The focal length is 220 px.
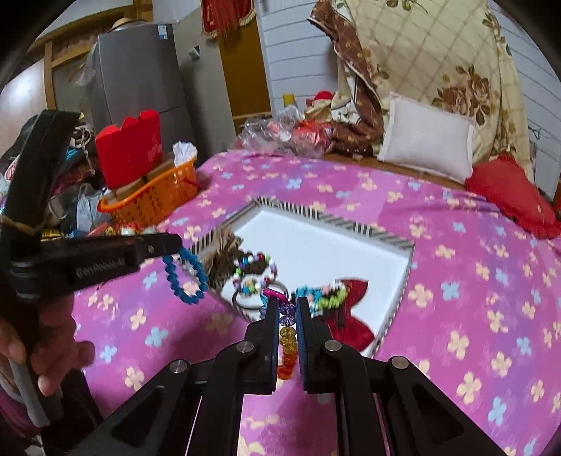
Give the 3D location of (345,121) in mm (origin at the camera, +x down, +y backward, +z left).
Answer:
(-535, -765, -268)

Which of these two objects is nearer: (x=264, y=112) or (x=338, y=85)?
(x=338, y=85)

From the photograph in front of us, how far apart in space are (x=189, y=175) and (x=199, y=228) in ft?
0.72

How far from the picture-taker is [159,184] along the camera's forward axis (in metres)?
0.50

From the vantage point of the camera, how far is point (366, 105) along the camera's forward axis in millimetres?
720

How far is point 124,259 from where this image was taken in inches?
3.88

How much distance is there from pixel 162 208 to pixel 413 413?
64.6 cm

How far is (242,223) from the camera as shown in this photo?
1.455ft

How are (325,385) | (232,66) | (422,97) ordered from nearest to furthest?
1. (325,385)
2. (422,97)
3. (232,66)

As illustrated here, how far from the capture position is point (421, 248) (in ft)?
1.09

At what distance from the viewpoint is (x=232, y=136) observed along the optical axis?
1.41 m

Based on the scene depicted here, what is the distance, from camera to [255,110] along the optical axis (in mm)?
1171

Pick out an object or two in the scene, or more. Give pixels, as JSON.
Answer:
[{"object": "multicoloured bead necklace", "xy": [288, 337]}]

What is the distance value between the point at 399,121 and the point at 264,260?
853 millimetres

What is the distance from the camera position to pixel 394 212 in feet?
1.34

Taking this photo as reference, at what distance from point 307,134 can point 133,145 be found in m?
0.68

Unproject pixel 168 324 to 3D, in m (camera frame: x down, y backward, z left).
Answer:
(0.116, -0.285, 0.175)

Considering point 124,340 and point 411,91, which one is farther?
point 411,91
